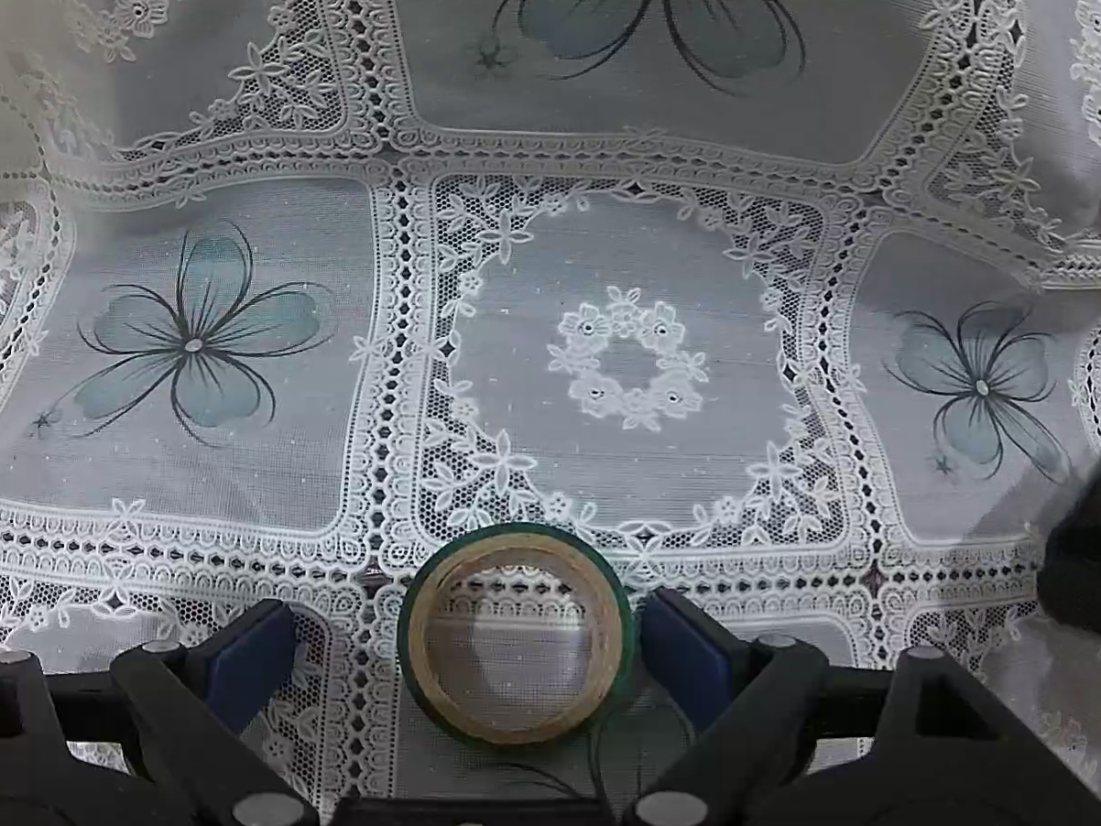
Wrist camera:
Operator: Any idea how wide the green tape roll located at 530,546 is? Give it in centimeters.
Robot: Roughly 5.0 centimeters.
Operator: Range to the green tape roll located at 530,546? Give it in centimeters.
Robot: About 14.8 centimeters from the camera.
